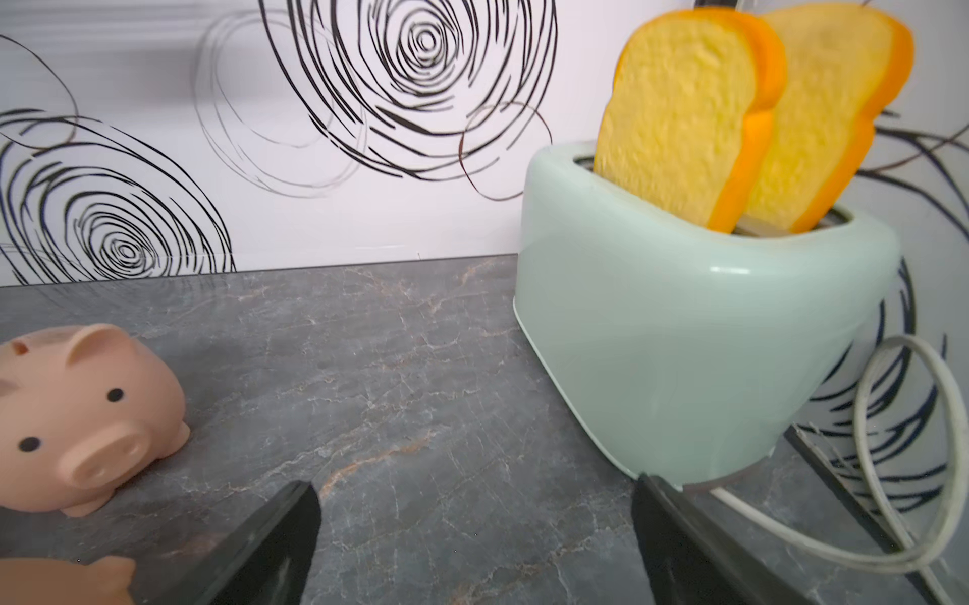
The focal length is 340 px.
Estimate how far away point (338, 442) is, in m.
0.265
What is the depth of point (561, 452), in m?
0.252
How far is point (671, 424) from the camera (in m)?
0.189
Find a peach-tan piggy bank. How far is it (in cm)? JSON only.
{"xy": [92, 398], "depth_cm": 20.1}
